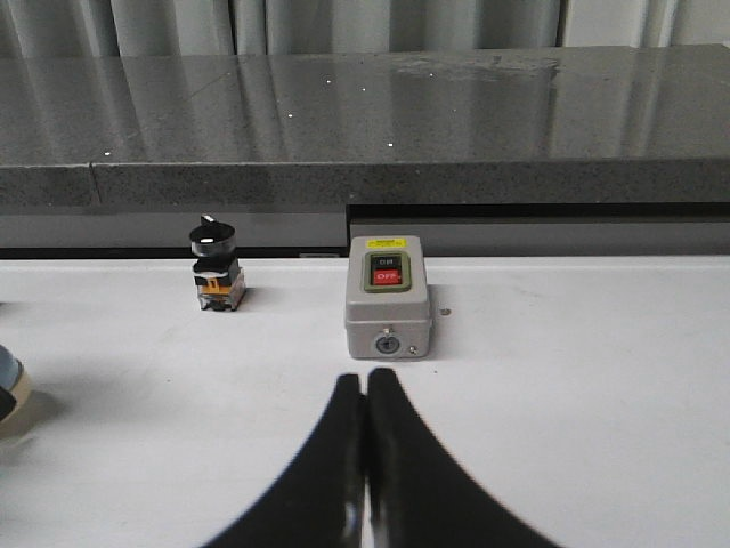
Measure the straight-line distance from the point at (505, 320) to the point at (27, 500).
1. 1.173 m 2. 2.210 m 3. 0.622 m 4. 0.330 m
4. 0.330 m
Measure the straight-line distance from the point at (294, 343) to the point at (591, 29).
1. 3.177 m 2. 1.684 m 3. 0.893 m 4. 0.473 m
3. 0.893 m
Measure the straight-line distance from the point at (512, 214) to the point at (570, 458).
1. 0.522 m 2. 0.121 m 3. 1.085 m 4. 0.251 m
4. 0.251 m
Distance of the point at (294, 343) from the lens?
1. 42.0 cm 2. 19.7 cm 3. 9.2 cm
1. 42.0 cm
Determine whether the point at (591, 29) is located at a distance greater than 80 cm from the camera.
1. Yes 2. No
1. Yes
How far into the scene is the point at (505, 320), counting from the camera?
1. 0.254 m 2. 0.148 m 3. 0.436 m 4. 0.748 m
3. 0.436 m
